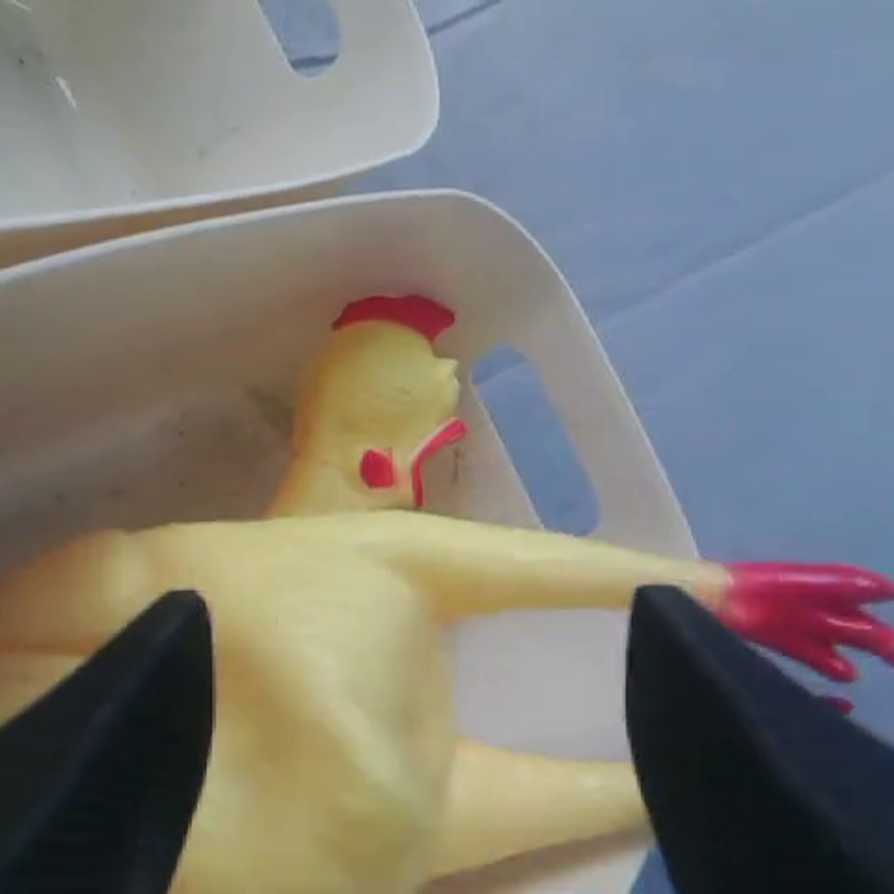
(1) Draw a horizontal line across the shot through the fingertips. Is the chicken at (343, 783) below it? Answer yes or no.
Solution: Yes.
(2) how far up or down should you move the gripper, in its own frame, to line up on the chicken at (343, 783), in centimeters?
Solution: The gripper should go 7.6 cm down.
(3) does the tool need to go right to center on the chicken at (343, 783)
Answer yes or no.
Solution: no
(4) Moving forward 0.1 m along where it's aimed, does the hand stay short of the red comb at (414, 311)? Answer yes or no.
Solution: yes
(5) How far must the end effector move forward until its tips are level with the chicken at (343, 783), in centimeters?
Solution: About 6.0 cm along the axis.
